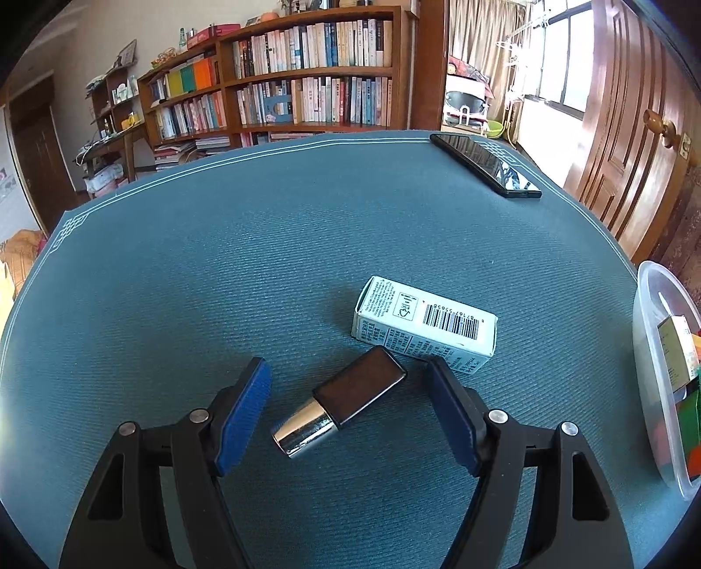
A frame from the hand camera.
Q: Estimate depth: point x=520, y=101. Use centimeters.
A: About 265.0 cm.
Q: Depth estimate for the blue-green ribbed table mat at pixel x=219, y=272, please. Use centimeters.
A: About 16.2 cm.
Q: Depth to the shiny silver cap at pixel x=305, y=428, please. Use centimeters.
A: About 9.3 cm.
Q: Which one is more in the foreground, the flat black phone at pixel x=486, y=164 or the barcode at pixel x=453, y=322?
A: The barcode.
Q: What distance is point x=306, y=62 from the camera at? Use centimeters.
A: About 78.7 cm.
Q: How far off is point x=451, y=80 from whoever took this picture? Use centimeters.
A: About 290.8 cm.
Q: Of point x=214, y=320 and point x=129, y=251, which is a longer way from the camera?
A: Point x=129, y=251.
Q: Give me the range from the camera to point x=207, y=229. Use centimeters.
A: About 19.3 cm.
